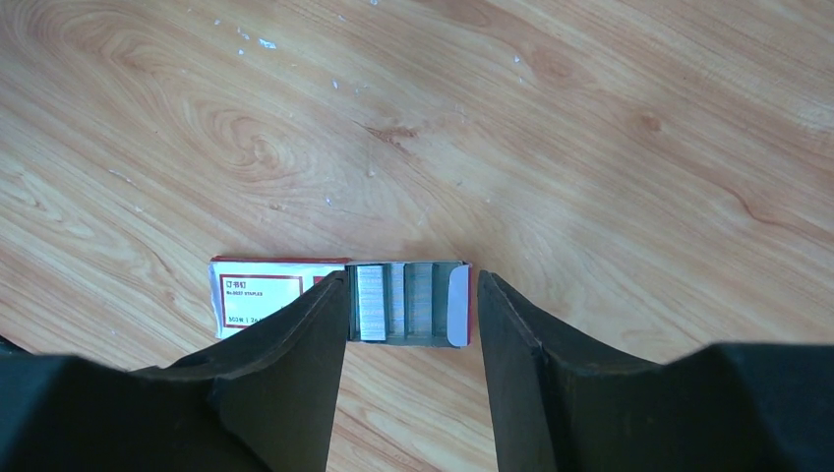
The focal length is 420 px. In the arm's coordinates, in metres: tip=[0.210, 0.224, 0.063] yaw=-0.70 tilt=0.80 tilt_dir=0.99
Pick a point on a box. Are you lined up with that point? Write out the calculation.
Box: at (409, 294)
Spot straight below the gripper: (424, 263)
Error right in the image ≈ -0.007 m
Error up in the image ≈ -0.015 m
Image right, in the arm's axes = (cos(yaw), sin(yaw)) = (cos(-0.70), sin(-0.70)) = (0.765, -0.644)
Image up, in the arm's axes = (-sin(yaw), cos(yaw)) = (0.644, 0.765)
Move = error right × image right + error up × image up = -0.007 × (0.765, -0.644) + (-0.015) × (0.644, 0.765) = (-0.015, -0.007) m
Target = tip + move = (0.210, 0.224) + (-0.015, -0.007) = (0.195, 0.217) m
Length of the move = √((-0.015)² + (-0.007)²) = 0.017 m
Lined up (within 0.02 m)? 0.017 < 0.02, so yes
